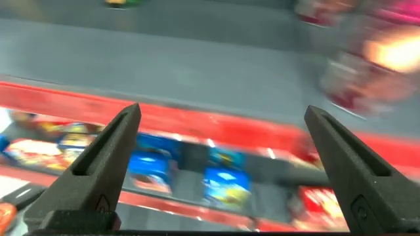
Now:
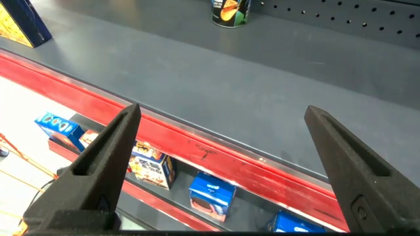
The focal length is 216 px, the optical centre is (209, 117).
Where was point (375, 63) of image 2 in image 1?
[252, 21]
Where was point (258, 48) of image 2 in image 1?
[150, 22]
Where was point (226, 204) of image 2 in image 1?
[163, 171]
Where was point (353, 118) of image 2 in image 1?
[227, 63]
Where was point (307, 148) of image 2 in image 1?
[185, 90]
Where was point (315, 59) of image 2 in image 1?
[200, 24]
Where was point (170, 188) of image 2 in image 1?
hidden
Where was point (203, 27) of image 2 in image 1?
[98, 12]
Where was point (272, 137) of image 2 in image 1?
[156, 88]
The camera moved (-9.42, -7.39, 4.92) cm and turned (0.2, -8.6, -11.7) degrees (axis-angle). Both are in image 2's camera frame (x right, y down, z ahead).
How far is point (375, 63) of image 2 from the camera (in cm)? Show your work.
Same point in image 1: (252, 21)
Lens distortion: small
Without the rotation = (252, 21) rotated by (-0.2, 8.6, 11.7) degrees = (307, 32)
Disparity in x = 307 - 375 = -68 px
Pixels from centre = 307 - 209 = 98 px
Depth = (focal length × move right - pixels from centre × move ahead) / disparity = (216 × (-9.42) - 98 × 4.92) / (-68) = (-2034.72 - 482.16) / (-68) = -2516.88 / (-68) = 37.0 cm
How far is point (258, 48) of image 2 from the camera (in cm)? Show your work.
Same point in image 1: (150, 22)
Lens distortion: small
Without the rotation = (150, 22) rotated by (-0.2, 8.6, 11.7) degrees = (203, 18)
Disparity in x = 203 - 258 = -55 px
Pixels from centre = 203 - 209 = -6 px
Depth = (focal length × move right - pixels from centre × move ahead) / disparity = (216 × (-9.42) - (-6) × 4.92) / (-55) = (-2034.72 - (-29.52)) / (-55) = -2005.2 / (-55) = 36.5 cm
